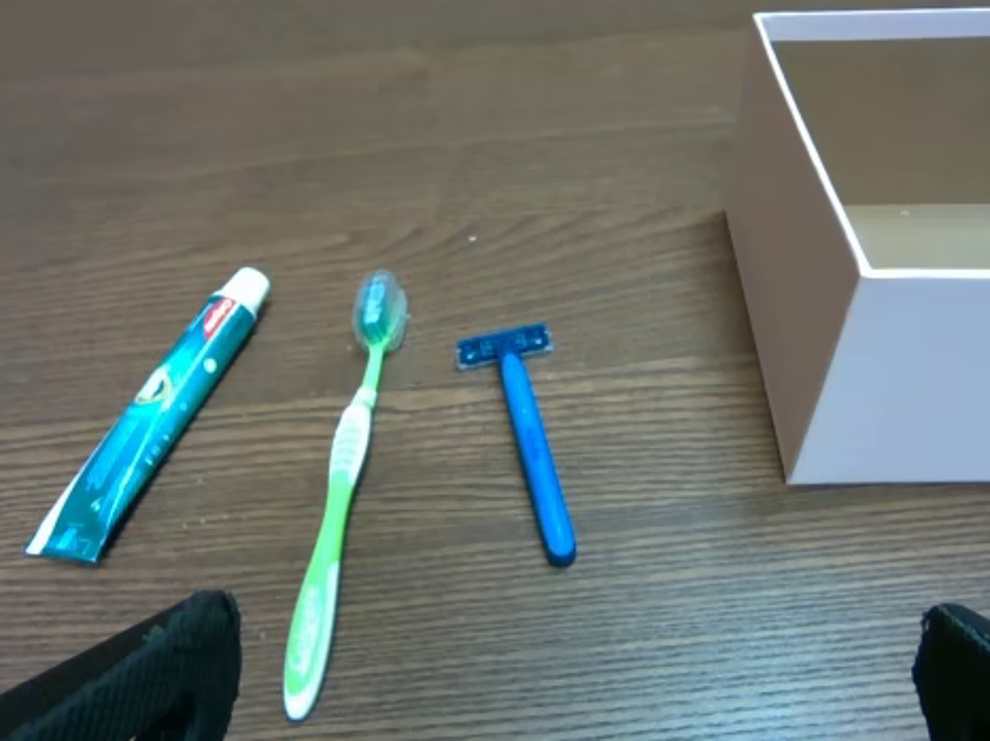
Q1. When adding a border on one side to centre the blue toothpaste tube, which side is left without a border, left or right?
A1. right

Q2. In which direction, left or right, would the blue toothpaste tube travel across the frame if it were taken away from the middle?
A2. left

